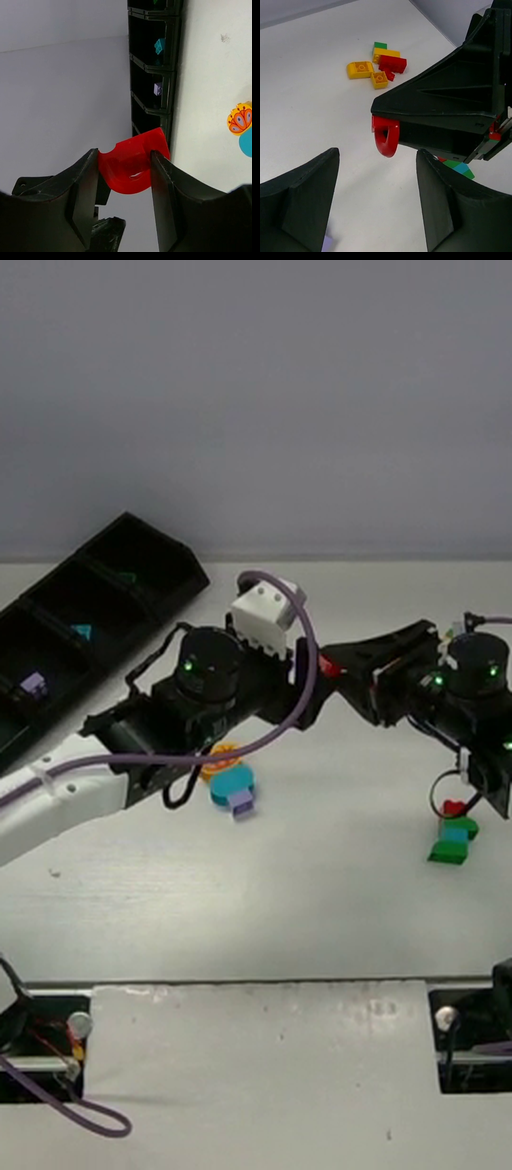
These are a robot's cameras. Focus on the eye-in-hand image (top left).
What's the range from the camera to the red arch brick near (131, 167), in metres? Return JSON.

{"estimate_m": 0.142}

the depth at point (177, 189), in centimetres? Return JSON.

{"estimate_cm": 7.8}

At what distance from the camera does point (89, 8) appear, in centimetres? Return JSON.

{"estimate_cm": 65.4}

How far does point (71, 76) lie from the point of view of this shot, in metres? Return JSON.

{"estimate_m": 0.814}

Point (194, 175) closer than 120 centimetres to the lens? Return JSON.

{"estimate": true}

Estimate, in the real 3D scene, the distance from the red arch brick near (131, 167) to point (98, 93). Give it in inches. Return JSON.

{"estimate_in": 28.2}

